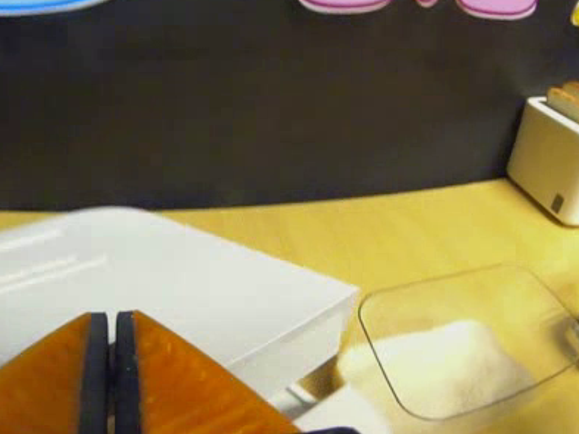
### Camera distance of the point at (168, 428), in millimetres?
92 mm

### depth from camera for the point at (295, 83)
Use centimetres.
50.5 cm

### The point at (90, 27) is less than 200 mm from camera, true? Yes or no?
no

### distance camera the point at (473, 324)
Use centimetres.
53.0 cm

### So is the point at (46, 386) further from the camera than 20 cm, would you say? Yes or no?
no

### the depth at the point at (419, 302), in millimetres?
559 mm

